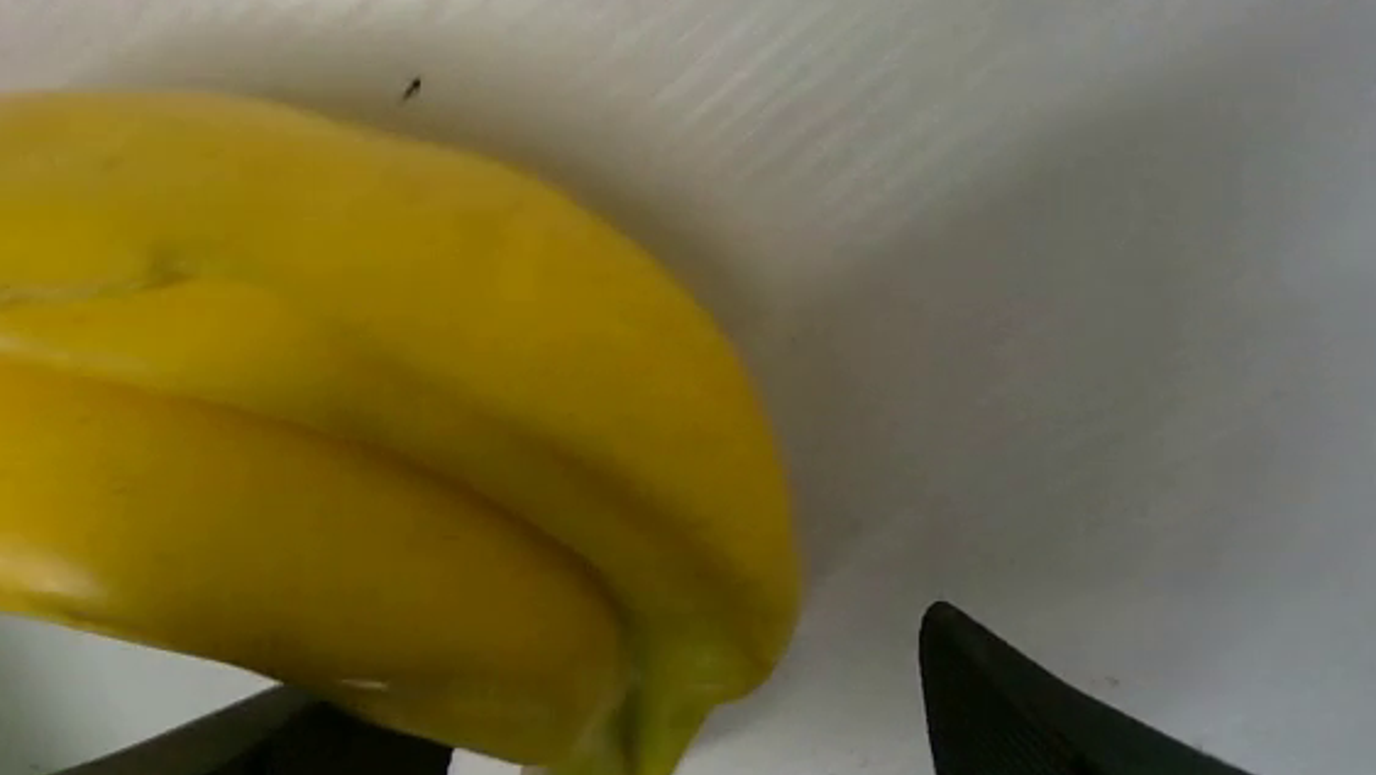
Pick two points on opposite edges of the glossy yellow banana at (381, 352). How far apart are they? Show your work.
Real size ≈ 5.4 cm
Edge pixels: (192, 653), (499, 167)
Size in the image = √((499 - 192)² + (653 - 167)²) = 575 px
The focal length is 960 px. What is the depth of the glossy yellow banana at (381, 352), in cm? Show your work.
Distance from the camera = focal length · real size / size in the image = 960 · 5.4 / 575 = 9.0 cm
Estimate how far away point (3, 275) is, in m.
0.075
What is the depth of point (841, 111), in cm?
12.0
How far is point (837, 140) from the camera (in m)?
0.122
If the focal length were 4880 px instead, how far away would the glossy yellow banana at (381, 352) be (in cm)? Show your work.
Distance from the camera = focal length · real size / size in the image = 4880 · 5.4 / 575 = 45.8 cm
